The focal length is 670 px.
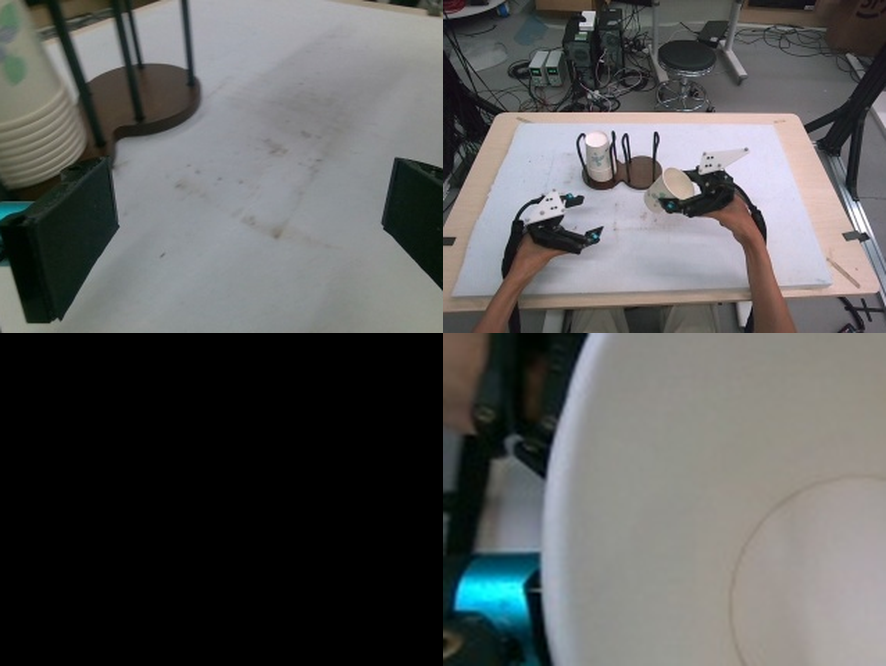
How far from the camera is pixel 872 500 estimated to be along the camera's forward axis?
10.9 centimetres

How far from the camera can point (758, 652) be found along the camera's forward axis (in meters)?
0.107

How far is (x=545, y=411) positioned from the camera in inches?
10.72

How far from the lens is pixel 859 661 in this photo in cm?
10.4

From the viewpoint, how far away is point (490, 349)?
279 millimetres

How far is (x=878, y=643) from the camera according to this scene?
0.105 m

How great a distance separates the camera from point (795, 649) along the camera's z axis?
0.351ft
